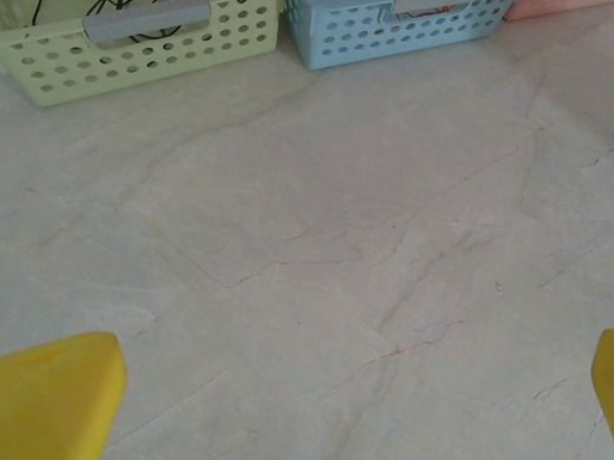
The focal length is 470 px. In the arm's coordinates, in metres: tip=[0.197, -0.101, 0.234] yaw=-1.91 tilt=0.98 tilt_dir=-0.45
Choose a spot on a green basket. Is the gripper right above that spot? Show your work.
Green basket: at (69, 57)
Where the gripper would land: (295, 415)
Error right in the image: about -0.167 m
Error up in the image: about 0.211 m
Image right, in the arm's axes = (cos(yaw), sin(yaw)) = (cos(-1.91), sin(-1.91)) = (-0.333, -0.943)
Image up, in the arm's axes = (-sin(yaw), cos(yaw)) = (0.943, -0.333)
Move = error right * image right + error up * image up = -0.167 * (-0.333, -0.943) + 0.211 * (0.943, -0.333) = (0.255, 0.087) m
Target = tip + move = (0.197, -0.101) + (0.255, 0.087) = (0.452, -0.014) m
Length of the move = sqrt(0.255^2 + 0.087^2) = 0.269 m
Lined up (within 0.02 m)? 0.269 >= 0.02, so no
